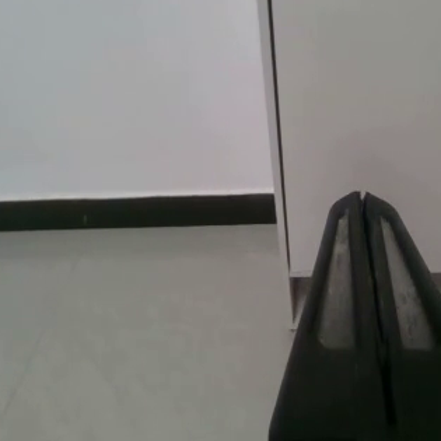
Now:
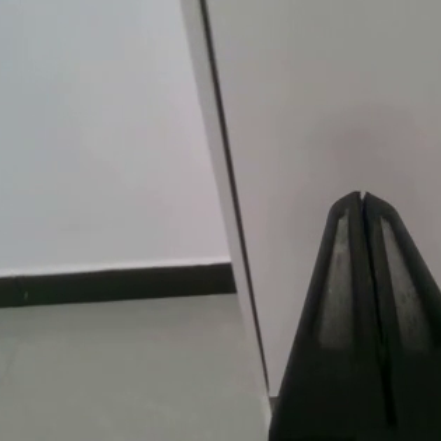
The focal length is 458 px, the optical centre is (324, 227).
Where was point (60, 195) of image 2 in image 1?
[123, 125]
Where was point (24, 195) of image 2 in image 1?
[94, 124]
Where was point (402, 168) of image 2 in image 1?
[397, 60]
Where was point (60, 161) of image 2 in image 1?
[126, 95]
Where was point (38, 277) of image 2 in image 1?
[96, 201]
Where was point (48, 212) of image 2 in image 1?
[111, 140]
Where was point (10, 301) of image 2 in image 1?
[71, 223]
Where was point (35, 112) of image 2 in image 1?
[112, 51]
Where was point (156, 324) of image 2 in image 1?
[193, 244]
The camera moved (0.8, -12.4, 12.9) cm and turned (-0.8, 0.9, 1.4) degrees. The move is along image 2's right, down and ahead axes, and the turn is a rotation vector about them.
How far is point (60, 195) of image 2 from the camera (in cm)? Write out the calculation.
Same point in image 1: (123, 125)
Lens distortion: small
Without the rotation = (123, 125) rotated by (0.8, -0.9, -1.4) degrees = (111, 123)
Parallax in y = 123 - 195 = -72 px
Pixels from centre = 123 - 227 = -104 px
Depth = (focal length · move down - pixels from centre · move ahead) / parallax = (458 · (-12.4) - (-104) · 12.9) / (-72) = (-5679.2 - (-1341.6)) / (-72) = -4337.6 / (-72) = 60.2 cm
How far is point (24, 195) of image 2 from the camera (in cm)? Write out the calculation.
Same point in image 1: (94, 124)
Lens distortion: small
Without the rotation = (94, 124) rotated by (0.8, -0.9, -1.4) degrees = (82, 122)
Parallax in y = 122 - 195 = -73 px
Pixels from centre = 122 - 227 = -105 px
Depth = (focal length · move down - pixels from centre · move ahead) / parallax = (458 · (-12.4) - (-105) · 12.9) / (-73) = (-5679.2 - (-1354.5)) / (-73) = -4324.7 / (-73) = 59.2 cm
